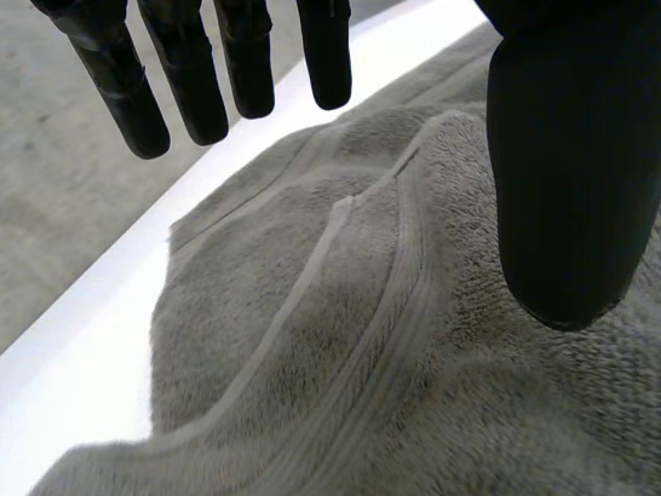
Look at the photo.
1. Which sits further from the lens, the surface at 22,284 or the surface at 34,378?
surface at 22,284
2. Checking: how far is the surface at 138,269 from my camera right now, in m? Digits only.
0.480
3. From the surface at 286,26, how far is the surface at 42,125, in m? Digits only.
0.495
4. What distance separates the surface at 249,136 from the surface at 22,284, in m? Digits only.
0.335
